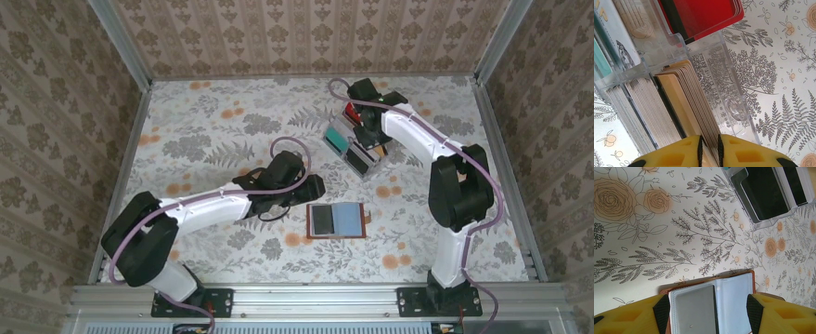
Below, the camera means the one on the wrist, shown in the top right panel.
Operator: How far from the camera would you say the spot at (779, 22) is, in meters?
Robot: About 0.205 meters from the camera.
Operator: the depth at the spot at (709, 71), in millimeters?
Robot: Roughly 189 millimeters from the viewpoint.
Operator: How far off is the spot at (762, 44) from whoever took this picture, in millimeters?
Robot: I'd estimate 203 millimeters.
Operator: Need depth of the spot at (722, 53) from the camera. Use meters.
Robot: Approximately 0.190 meters.
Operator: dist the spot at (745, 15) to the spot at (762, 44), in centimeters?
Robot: Best guess: 4.4 centimeters.
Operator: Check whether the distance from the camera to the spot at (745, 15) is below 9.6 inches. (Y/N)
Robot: Y
